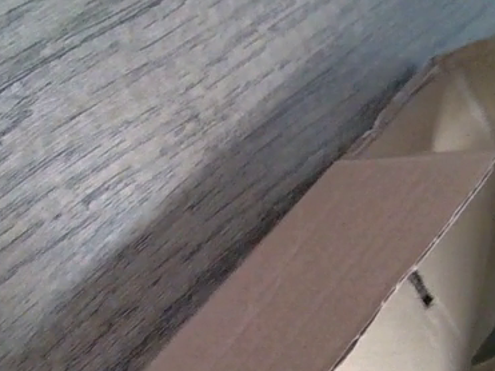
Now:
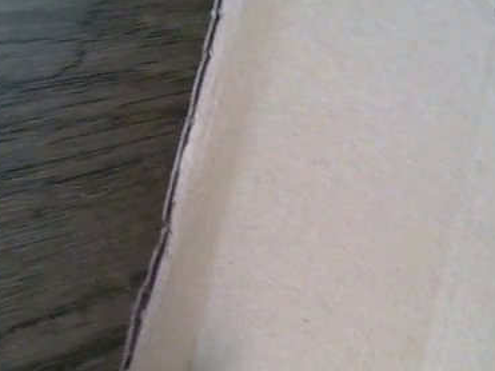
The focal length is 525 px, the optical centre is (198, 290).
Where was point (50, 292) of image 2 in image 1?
out of view
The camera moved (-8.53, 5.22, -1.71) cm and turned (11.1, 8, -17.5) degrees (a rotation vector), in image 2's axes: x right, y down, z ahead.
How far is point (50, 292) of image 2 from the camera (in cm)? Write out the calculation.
Match in image 1: out of view, so can't triangulate
Estimated depth ≈ 10.5 cm
